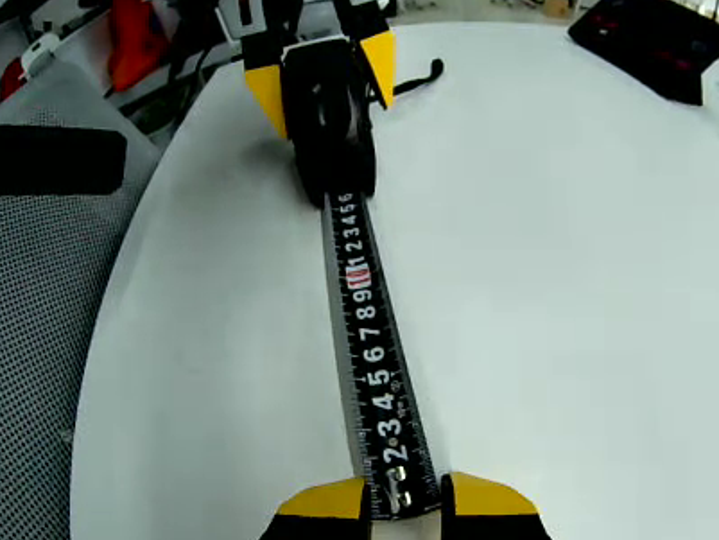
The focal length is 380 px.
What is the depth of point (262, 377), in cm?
15.5
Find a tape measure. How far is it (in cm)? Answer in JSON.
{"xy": [377, 390], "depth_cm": 13.7}
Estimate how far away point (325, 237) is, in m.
0.20
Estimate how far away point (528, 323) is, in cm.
16.5
